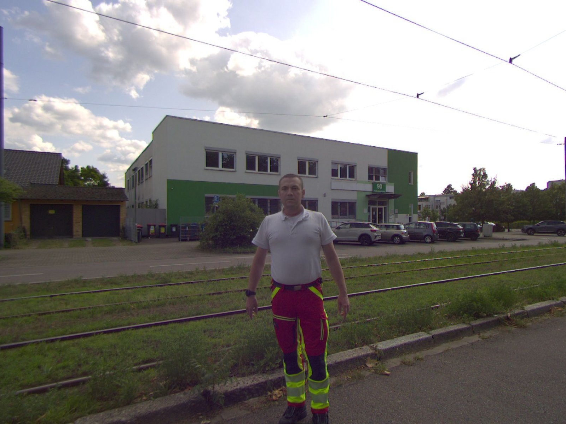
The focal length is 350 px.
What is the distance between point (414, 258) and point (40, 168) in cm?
3012

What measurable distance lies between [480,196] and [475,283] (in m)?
38.9

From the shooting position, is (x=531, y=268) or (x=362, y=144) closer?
(x=531, y=268)

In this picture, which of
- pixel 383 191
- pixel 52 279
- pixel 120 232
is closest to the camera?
pixel 52 279

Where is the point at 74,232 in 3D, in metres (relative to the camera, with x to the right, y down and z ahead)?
(-14.38, 1.36, 24.78)

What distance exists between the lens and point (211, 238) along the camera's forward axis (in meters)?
18.8

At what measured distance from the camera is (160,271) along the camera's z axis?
922 cm

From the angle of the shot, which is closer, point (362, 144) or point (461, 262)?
point (461, 262)

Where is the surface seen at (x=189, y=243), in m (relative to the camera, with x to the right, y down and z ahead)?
(-5.52, 1.81, 20.91)

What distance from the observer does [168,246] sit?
19228 mm

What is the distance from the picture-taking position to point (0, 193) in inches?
568

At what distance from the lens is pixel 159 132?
96.7 ft

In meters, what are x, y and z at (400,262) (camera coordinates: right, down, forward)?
(3.83, 1.57, 11.08)

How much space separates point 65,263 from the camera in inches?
501

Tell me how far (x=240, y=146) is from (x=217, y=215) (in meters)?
14.6

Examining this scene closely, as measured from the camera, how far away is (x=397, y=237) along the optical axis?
24117 millimetres

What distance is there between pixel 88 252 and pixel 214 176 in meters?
14.3

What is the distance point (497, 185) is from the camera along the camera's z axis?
41.5m

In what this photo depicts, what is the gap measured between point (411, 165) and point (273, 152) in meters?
19.0

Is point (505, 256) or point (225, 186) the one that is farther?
point (225, 186)

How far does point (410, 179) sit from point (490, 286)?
36.7 meters

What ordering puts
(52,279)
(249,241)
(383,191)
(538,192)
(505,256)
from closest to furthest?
(249,241)
(52,279)
(505,256)
(383,191)
(538,192)

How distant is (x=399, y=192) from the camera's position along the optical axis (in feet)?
124
